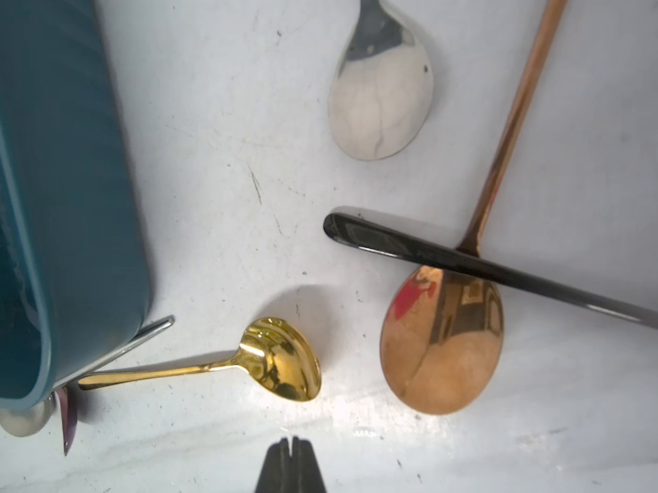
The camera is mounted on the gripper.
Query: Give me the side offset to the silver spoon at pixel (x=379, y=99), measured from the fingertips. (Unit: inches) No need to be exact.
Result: Right: 1 in.
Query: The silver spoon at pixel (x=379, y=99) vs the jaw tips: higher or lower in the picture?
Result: Higher.
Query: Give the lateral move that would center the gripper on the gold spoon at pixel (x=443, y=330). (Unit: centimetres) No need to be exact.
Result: Right: 5 cm.
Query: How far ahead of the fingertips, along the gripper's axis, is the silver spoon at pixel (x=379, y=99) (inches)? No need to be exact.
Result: 2 in.
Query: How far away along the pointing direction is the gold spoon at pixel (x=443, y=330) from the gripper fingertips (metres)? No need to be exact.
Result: 0.03 m.
